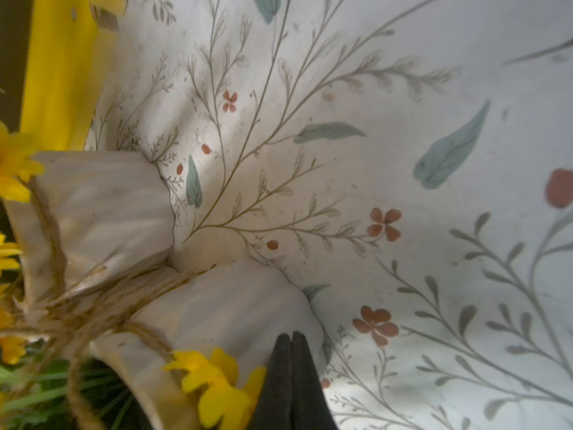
Q: Is the surface at [304, 224] further back in the scene than the surface at [110, 34]?
A: Nope
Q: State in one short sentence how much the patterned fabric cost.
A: The photo can't show what the patterned fabric cost.
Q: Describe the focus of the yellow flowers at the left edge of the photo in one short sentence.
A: The yellow flowers at the left edge look soft and somewhat blurry.
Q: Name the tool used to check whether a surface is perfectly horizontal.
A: A spirit level
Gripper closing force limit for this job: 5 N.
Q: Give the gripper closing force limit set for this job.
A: 5 N
Q: How far is the sunflower pots at [229, 309] from me, looking through this camera, in inches? Leave out the unit.
A: 4.2
Q: how far is the surface at [422, 78] from the sunflower pots at [229, 309] in real life
(Unit: inches) Leave out the unit.
A: 4.6
Q: In this picture, how far from the camera is the surface at [144, 351], in inches? Leave out the unit.
A: 3.3
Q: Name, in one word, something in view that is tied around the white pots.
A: Twine
